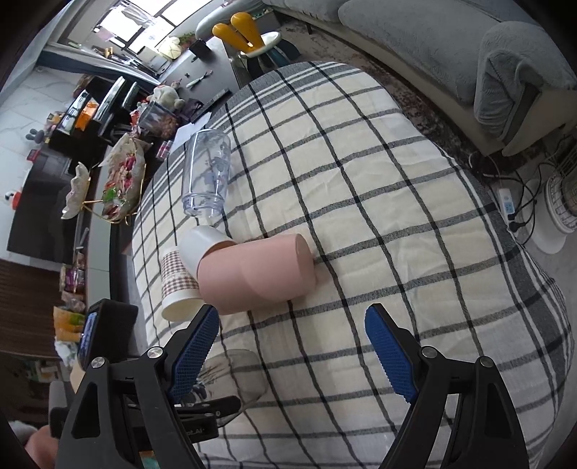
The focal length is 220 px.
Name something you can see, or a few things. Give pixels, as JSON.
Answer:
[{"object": "grey sofa", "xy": [468, 47]}, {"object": "clear plastic bottle", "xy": [207, 173]}]

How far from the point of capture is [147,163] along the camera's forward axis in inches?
25.62

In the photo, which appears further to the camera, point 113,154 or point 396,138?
point 113,154

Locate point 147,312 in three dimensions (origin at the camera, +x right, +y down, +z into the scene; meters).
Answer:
(-0.289, 0.129, 0.363)

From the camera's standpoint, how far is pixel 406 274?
191 millimetres

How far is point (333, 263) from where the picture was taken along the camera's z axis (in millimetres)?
226

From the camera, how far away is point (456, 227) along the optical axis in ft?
0.57

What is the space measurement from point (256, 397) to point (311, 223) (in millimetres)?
207

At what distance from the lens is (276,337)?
23.8cm

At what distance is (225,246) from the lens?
23.5cm

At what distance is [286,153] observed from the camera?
27.7cm

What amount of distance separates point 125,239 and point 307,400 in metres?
0.80

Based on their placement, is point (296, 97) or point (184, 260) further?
point (296, 97)

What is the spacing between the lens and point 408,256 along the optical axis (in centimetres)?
19.3

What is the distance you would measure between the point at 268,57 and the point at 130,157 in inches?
40.45

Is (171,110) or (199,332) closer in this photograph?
(199,332)

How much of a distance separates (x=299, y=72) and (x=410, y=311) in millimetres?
392

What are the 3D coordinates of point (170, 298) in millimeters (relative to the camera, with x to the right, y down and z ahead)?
(-147, 62, 235)
